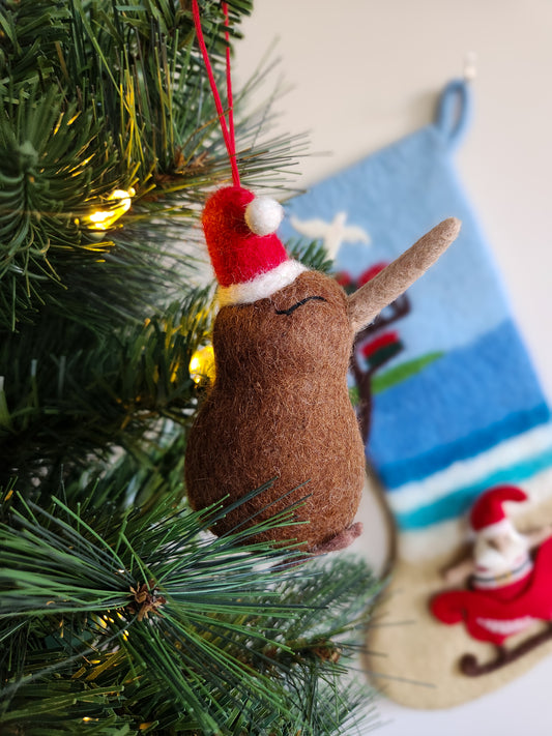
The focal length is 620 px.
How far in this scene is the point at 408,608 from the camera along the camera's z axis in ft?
2.79

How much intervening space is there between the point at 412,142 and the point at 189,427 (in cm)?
65

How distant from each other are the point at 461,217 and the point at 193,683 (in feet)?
2.48

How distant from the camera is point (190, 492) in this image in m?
0.27

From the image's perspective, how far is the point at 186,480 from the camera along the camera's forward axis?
0.27 metres

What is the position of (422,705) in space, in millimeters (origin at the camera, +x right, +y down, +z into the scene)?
(193, 445, 820)

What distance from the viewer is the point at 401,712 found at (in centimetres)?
86

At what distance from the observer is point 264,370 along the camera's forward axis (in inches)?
10.1

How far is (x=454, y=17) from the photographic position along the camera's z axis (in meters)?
0.88

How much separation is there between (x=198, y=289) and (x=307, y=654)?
0.22 metres

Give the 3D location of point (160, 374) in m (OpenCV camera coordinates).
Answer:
(-0.06, 0.00, 0.34)

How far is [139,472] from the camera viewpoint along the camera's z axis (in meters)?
0.41

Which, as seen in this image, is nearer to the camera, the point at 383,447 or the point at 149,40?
the point at 149,40

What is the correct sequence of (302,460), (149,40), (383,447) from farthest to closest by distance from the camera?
(383,447)
(149,40)
(302,460)

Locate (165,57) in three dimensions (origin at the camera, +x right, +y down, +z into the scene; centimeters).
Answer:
(-5, -15, 30)

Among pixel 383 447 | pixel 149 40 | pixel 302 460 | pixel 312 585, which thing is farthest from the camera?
pixel 383 447

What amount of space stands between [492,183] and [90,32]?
75cm

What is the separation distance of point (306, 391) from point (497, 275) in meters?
0.67

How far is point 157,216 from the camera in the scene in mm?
330

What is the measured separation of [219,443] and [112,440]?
4.8 inches

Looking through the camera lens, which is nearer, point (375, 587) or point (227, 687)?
point (227, 687)

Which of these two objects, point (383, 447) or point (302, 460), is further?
point (383, 447)

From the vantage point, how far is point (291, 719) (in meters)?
0.28
